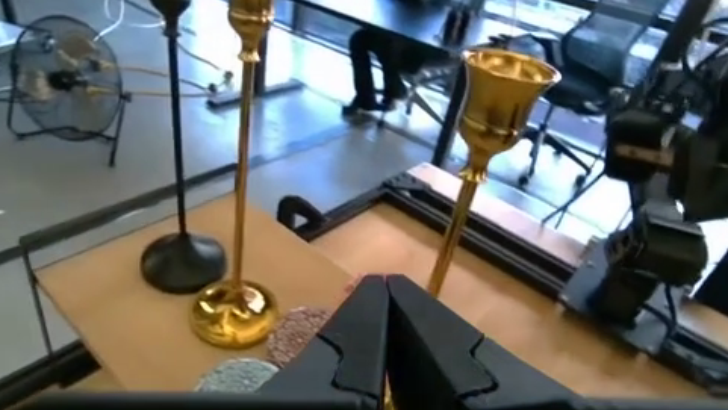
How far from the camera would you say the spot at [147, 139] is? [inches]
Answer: 96.3 inches
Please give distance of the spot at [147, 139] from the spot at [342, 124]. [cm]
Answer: 113.8 centimeters
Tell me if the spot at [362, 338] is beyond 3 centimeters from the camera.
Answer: yes
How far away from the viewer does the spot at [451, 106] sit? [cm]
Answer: 231.1 centimeters
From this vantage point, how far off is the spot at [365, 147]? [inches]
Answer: 110.8 inches
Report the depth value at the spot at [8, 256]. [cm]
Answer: 162.7 centimeters
